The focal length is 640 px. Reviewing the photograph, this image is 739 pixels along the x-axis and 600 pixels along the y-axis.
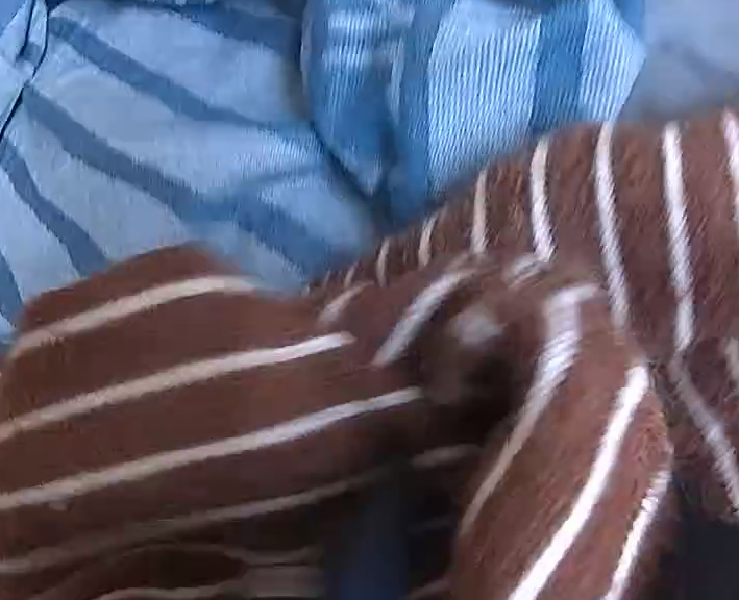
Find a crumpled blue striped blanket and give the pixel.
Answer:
(126, 69)

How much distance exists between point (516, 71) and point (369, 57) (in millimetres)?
44

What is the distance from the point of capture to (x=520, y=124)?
0.164 m

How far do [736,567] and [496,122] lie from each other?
0.419 ft

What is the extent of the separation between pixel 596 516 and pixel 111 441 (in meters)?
0.080

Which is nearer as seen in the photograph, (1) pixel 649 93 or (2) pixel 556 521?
(2) pixel 556 521

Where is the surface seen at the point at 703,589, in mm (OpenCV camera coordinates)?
(40, 38, 68)

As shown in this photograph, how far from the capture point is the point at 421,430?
104 millimetres

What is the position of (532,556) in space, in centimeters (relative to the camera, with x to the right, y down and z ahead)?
(1.9, 3.3, 7.6)

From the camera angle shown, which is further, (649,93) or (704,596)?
(649,93)

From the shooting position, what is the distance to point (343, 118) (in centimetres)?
18.2

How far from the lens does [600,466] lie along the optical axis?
0.254ft

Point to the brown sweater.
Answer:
(556, 457)

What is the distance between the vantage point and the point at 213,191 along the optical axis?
0.683 ft

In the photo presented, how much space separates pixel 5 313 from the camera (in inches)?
9.83

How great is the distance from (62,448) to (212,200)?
119mm

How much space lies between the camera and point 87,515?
10.5 centimetres

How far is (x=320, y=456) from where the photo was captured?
107 mm
